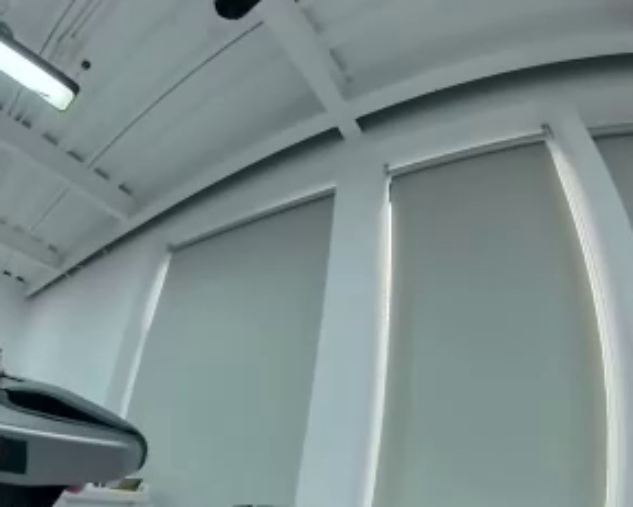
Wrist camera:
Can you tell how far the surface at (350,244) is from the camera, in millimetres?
roughly 1378 millimetres
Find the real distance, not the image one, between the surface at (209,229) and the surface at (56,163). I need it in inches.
roughly 45.3 inches
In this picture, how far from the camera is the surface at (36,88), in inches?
roughly 47.4 inches
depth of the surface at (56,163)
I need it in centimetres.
roughly 184.4 centimetres
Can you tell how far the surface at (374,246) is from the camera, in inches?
roughly 52.4 inches
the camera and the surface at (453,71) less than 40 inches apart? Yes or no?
no
